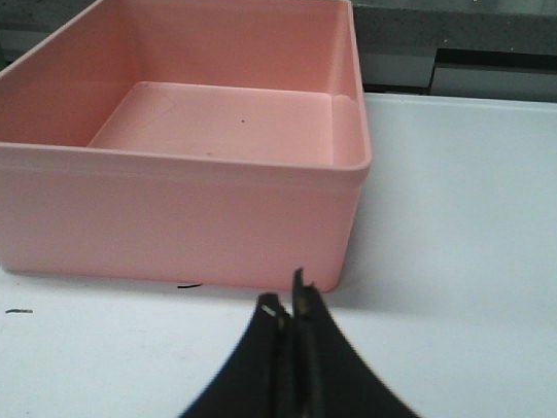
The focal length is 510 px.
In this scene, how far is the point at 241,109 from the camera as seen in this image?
51.6 cm

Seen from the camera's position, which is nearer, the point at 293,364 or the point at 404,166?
the point at 293,364

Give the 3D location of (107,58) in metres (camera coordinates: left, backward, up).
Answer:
(0.162, -0.481, 0.143)

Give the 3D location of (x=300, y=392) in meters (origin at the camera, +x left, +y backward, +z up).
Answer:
(-0.004, -0.093, -0.033)

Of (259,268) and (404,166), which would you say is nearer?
(259,268)

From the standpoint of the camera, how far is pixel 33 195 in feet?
0.922

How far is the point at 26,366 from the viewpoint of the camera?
275 millimetres

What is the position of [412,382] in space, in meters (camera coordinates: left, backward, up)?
(-0.071, -0.275, -0.092)

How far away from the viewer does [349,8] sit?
18.80 inches

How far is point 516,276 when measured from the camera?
0.342 metres

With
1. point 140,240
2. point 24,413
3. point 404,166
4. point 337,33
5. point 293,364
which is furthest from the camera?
point 337,33

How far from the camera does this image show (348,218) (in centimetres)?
27.7

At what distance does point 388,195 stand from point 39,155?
26.2 centimetres

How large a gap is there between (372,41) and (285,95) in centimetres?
10.7

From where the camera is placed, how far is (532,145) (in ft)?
1.589

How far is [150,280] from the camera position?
1.066 ft

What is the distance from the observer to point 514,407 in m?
0.265

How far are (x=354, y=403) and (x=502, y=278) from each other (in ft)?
0.990

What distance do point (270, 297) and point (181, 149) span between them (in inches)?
14.34

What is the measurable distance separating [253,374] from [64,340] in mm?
243

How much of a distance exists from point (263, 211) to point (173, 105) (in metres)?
0.283

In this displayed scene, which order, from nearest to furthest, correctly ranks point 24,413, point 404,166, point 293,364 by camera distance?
point 293,364 → point 24,413 → point 404,166
